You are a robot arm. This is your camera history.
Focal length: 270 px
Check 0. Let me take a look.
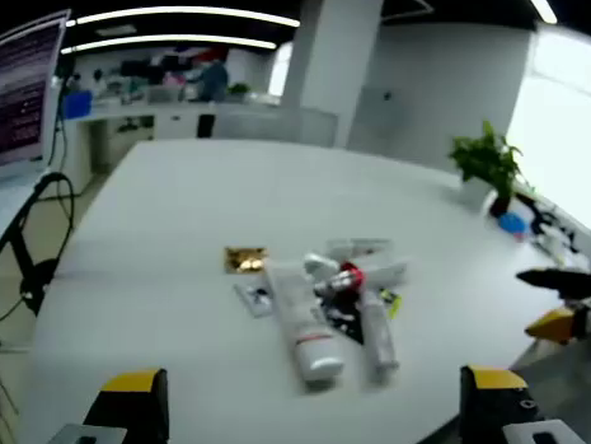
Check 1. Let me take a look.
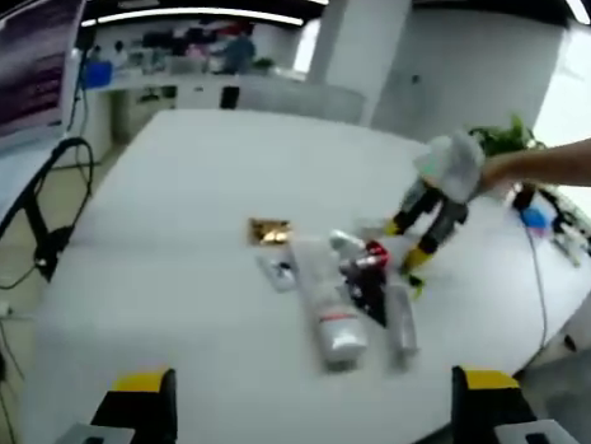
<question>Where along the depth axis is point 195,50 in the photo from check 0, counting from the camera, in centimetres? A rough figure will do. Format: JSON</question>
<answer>{"result_cm": 467}</answer>
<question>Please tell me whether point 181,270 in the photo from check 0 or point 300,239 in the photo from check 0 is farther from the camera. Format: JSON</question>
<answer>{"result": "point 300,239 in the photo from check 0"}</answer>
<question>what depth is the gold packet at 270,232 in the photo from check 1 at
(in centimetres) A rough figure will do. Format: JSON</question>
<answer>{"result_cm": 38}</answer>
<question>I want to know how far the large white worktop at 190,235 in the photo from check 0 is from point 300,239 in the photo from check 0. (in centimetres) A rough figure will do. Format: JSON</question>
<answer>{"result_cm": 19}</answer>
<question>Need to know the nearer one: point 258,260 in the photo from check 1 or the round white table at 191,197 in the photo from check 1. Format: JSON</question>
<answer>{"result": "point 258,260 in the photo from check 1"}</answer>
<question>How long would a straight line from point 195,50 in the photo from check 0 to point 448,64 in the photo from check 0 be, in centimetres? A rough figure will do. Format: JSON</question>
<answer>{"result_cm": 491}</answer>
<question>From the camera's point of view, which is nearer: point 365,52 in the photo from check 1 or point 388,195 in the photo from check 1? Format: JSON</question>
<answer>{"result": "point 388,195 in the photo from check 1"}</answer>
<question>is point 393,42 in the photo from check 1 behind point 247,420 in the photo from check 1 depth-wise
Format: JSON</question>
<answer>{"result": true}</answer>
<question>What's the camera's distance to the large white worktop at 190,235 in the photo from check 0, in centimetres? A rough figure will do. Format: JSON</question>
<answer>{"result_cm": 42}</answer>
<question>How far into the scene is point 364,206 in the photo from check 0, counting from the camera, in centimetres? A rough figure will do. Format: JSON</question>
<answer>{"result_cm": 66}</answer>
